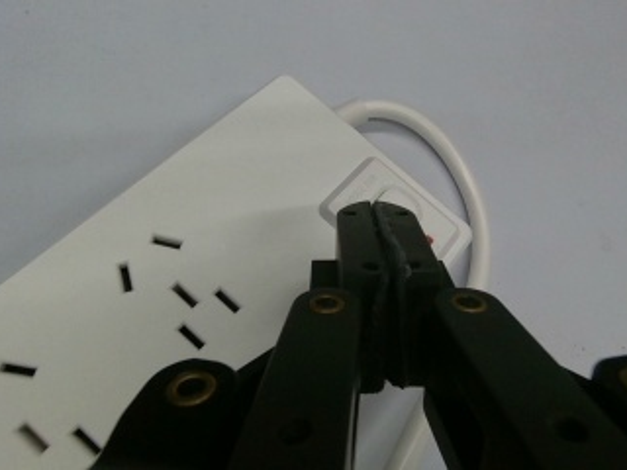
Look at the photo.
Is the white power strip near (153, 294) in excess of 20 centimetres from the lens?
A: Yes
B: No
B
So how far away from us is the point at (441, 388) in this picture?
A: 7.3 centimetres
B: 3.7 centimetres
A
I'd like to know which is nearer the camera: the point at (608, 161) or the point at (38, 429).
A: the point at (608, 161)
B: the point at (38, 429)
B
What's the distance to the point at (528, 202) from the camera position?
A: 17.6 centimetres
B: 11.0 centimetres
A
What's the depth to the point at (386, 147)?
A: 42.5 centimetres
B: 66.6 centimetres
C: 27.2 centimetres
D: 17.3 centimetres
D
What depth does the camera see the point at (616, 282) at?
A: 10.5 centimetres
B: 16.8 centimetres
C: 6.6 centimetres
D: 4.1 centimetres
B
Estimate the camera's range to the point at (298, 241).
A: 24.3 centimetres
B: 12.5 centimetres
B
